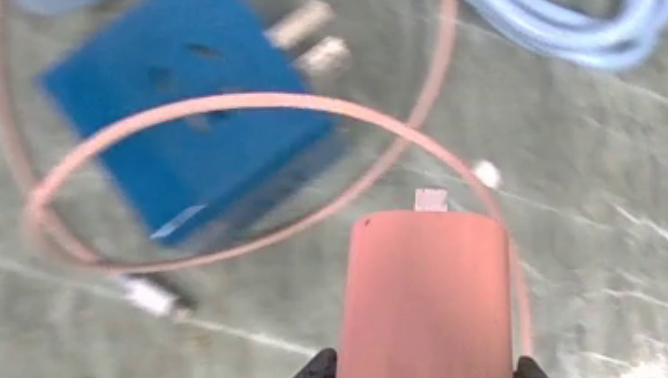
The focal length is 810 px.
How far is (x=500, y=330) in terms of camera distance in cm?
12.0

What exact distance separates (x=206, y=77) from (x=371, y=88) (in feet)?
0.24

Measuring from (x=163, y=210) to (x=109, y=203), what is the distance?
69 mm

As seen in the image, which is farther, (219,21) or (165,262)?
(165,262)

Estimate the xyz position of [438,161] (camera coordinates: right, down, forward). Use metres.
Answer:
(0.037, -0.009, 0.284)

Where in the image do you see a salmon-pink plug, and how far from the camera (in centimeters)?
(425, 300), 11.8 centimeters

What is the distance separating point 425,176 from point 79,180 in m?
0.12

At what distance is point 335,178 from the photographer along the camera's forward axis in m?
0.29

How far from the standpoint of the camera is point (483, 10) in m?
0.27

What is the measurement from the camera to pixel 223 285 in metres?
0.28

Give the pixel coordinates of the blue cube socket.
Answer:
[195,42]

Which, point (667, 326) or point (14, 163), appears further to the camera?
point (14, 163)

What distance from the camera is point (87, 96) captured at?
23.4 cm

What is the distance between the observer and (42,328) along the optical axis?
0.29 metres

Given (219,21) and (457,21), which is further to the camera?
(457,21)

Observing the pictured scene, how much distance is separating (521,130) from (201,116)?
11.4 cm

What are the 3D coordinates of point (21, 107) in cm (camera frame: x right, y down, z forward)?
(-10.3, -2.6, 29.6)

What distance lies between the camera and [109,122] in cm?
23.2

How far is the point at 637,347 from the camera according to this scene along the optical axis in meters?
0.27
